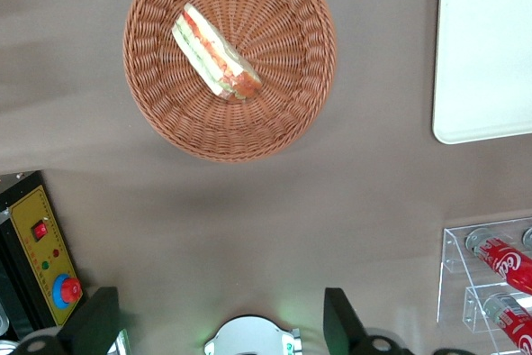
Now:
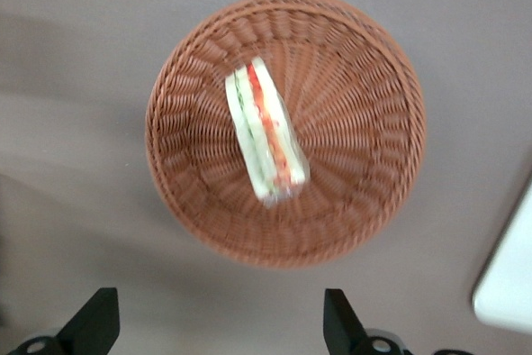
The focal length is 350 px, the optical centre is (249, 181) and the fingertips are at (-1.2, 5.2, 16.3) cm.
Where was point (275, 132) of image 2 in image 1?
[213, 48]
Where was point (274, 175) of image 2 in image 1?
[221, 75]
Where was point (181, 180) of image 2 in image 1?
[170, 118]
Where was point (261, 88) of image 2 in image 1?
[196, 23]
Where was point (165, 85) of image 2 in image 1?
[130, 50]
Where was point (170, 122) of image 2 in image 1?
[146, 78]
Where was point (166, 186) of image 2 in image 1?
[160, 125]
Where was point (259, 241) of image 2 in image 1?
[244, 142]
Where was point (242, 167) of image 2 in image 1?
[210, 91]
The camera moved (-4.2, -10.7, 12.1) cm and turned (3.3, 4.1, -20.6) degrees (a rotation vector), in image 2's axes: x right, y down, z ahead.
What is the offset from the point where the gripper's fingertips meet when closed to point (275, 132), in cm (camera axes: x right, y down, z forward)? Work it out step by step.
Match in image 1: (213, 48)
Lens distortion: small
Without the rotation = (213, 48) rotated by (-3.3, -4.1, 20.6) degrees = (234, 61)
Disparity in y = 61 - 132 = -71 px
Pixels from centre = 61 - 181 = -120 px
Depth = (focal length × move down - pixels from centre × move ahead) / disparity = (350 × (-10.7) - (-120) × 12.1) / (-71) = (-3745 - (-1452)) / (-71) = -2293 / (-71) = 32.3 cm
Right of the camera = (x - centre x) × depth / focal length = (275 - 249) × 32.3 / 350 = 2.4 cm
Down from the camera = (y - centre y) × depth / focal length = (132 - 181) × 32.3 / 350 = -4.5 cm
From the fingertips = (right, down, depth) - fingertips = (2.4, -4.5, 32.3) - (-1.2, 5.2, 16.3) = (3.6, -9.7, 16.0) cm
Between the fingers? no
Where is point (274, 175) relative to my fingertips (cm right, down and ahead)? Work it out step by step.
Match in image 1: (221, 75)
Lens distortion: small
Without the rotation = (221, 75) rotated by (-3.3, -4.1, 20.6) degrees = (232, 88)
Disparity in y = 88 - 175 = -87 px
Pixels from centre = 88 - 181 = -93 px
Depth = (focal length × move down - pixels from centre × move ahead) / disparity = (350 × (-10.7) - (-93) × 12.1) / (-87) = (-3745 - (-1125.3)) / (-87) = -2619.7 / (-87) = 30.1 cm
Right of the camera = (x - centre x) × depth / focal length = (274 - 249) × 30.1 / 350 = 2.1 cm
Down from the camera = (y - centre y) × depth / focal length = (175 - 181) × 30.1 / 350 = -0.5 cm
From the fingertips = (right, down, depth) - fingertips = (2.1, -0.5, 30.1) - (-1.2, 5.2, 16.3) = (3.3, -5.7, 13.8) cm
Between the fingers? no
